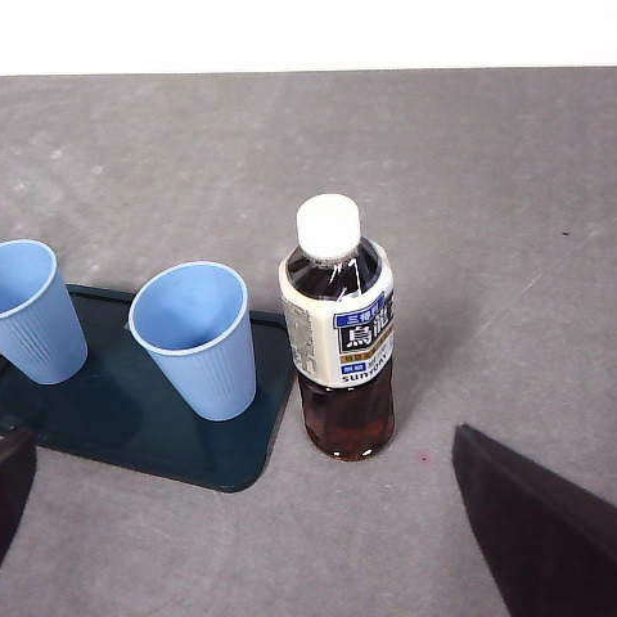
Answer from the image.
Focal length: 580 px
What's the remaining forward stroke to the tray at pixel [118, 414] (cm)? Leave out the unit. 30.4
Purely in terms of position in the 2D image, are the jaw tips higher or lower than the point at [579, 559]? higher
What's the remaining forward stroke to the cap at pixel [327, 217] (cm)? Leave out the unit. 17.5
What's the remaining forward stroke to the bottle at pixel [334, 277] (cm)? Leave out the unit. 17.4
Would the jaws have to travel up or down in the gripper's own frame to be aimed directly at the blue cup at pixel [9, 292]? down
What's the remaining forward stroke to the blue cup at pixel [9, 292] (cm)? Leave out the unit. 35.3
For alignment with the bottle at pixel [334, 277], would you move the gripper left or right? right
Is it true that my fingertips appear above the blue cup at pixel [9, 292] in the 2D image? no
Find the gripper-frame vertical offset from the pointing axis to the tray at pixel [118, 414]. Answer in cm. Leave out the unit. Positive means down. +18.0
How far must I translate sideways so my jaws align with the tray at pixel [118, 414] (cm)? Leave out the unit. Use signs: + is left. +10.2
